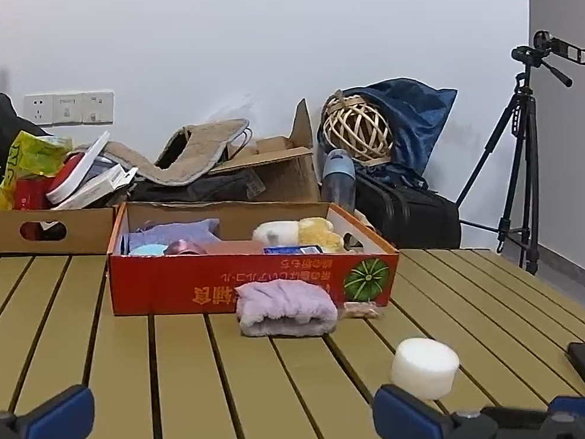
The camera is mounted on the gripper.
How wide should I open the fingers to get around the fluffy lilac cloth at column 294, row 309?
Answer: 58 millimeters
How much does the fluffy lilac cloth at column 294, row 309 measure along its longest side?
Answer: 103 millimeters
Which is nearer in depth, the fluffy lilac cloth at column 294, row 309 or the tripod at column 520, row 112?
Answer: the fluffy lilac cloth
